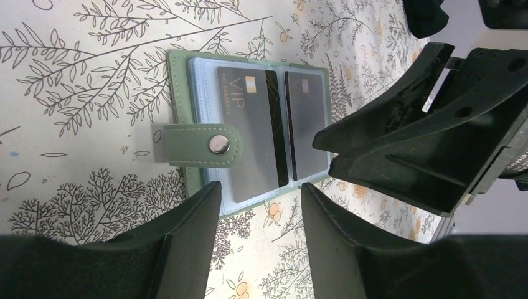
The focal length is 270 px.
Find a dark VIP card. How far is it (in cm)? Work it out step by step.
Position in the image: (305, 90)
Edges: (304, 74), (310, 175)
Size in pixels = sqrt((310 - 304)^2 + (175 - 74)^2) = 101 px
True size ≈ 8.5 cm
Distance from the camera = focal length * true size / size in pixels = 270 * 8.5 / 101 = 22.7 cm
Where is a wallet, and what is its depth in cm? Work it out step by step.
Position in the image: (251, 104)
Edges: (243, 209), (253, 60)
Size in pixels = sqrt((253 - 243)^2 + (209 - 60)^2) = 149 px
True size ≈ 10.2 cm
Distance from the camera = focal length * true size / size in pixels = 270 * 10.2 / 149 = 18.5 cm
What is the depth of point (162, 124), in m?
0.15
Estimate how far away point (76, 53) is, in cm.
11.9
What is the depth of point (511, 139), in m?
0.15
